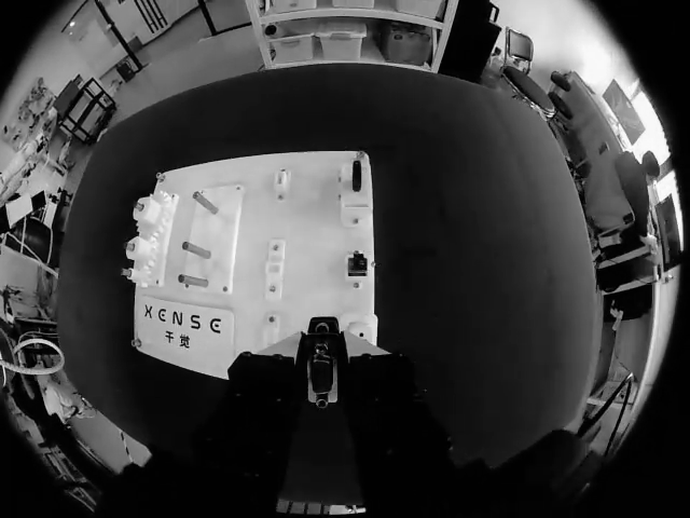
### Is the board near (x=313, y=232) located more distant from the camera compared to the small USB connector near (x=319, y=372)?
Yes

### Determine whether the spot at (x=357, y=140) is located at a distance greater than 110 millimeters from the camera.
Yes

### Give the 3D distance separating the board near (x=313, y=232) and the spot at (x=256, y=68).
1843 millimeters

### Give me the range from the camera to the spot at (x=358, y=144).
257 millimeters

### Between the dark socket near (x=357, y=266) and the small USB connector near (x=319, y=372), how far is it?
120 millimeters

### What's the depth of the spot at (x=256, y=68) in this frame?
1268 millimeters

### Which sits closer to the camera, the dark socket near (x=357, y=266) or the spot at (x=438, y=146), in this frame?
The dark socket near (x=357, y=266)

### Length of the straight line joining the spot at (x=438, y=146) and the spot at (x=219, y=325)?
336 millimeters

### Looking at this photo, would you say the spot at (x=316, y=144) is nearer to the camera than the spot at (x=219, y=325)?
No

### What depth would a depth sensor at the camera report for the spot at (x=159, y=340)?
199 millimeters

